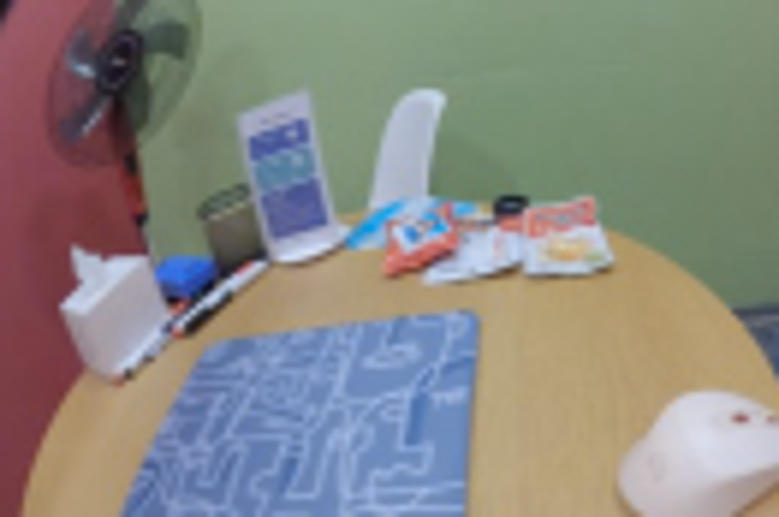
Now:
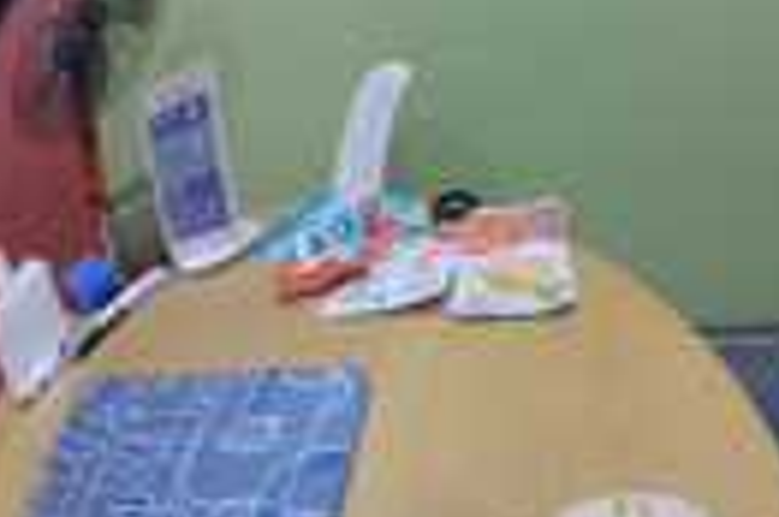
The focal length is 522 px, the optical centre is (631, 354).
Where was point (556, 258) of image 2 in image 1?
[594, 237]
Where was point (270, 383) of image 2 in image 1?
[400, 325]
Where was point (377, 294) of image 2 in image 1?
[468, 266]
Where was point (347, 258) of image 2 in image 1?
[442, 242]
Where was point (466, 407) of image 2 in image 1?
[550, 328]
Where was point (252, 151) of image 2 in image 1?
hidden
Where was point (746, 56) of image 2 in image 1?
[730, 66]
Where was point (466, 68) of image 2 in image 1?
[484, 90]
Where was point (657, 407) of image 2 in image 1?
[674, 322]
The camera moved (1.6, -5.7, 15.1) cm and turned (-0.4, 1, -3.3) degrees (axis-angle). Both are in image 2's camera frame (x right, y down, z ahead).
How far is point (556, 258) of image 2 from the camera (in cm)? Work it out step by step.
Same point in image 1: (594, 237)
Lens distortion: small
With the camera's turn undone = (594, 237) rotated by (0.4, -1, 3.3) degrees = (592, 231)
Parallax in x = 592 - 556 = 36 px
Pixels from centre = 592 - 631 = -39 px
Depth = (focal length * move right - pixels from centre * move ahead) / parallax = (522 * 1.6 - (-39) * 15.1) / 36 = (835.2 - (-588.9)) / 36 = 1424.1 / 36 = 39.6 cm
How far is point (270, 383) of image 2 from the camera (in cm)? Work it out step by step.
Same point in image 1: (400, 325)
Lens distortion: too large to triangulate
Depth ~ 26.0 cm
